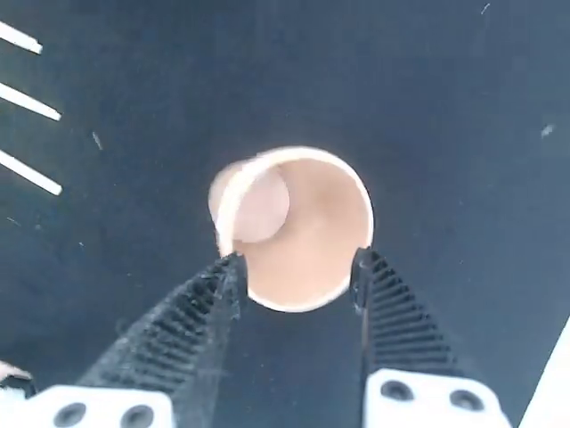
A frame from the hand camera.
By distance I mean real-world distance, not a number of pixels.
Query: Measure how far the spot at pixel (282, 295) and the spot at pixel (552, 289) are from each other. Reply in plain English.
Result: Straight line: 30.8 centimetres.
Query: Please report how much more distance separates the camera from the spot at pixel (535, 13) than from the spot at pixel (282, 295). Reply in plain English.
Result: 11.0 centimetres, approximately.
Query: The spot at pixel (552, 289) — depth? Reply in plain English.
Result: I'd say 37.5 centimetres.
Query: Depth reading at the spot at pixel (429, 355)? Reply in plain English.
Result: The camera is 8.8 centimetres from the spot at pixel (429, 355).
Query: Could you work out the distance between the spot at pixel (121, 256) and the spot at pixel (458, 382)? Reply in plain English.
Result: Looks like 21.0 centimetres.
